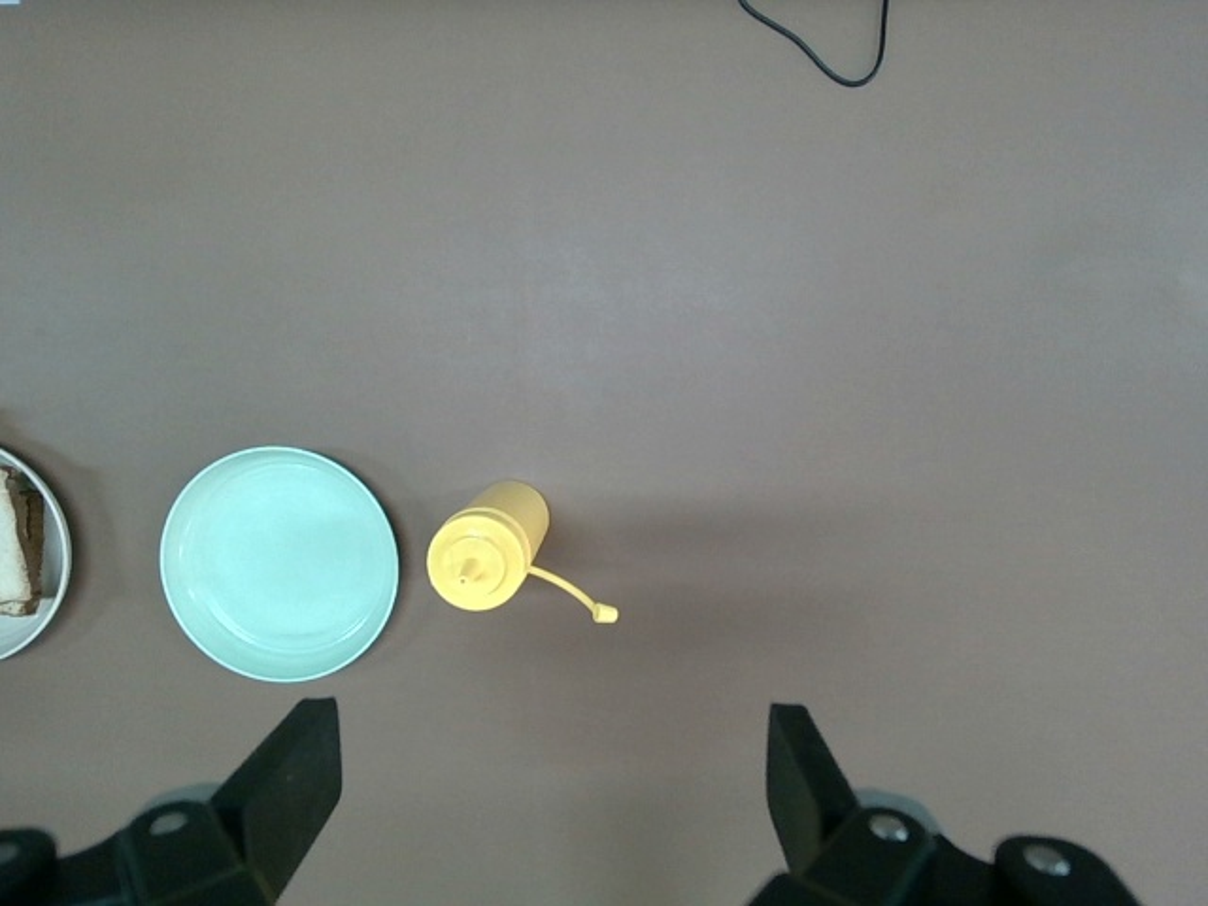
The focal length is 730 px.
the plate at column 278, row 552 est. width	19.6 centimeters
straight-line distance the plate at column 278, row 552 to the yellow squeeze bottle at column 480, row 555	26.3 centimeters
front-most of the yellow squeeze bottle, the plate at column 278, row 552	the yellow squeeze bottle
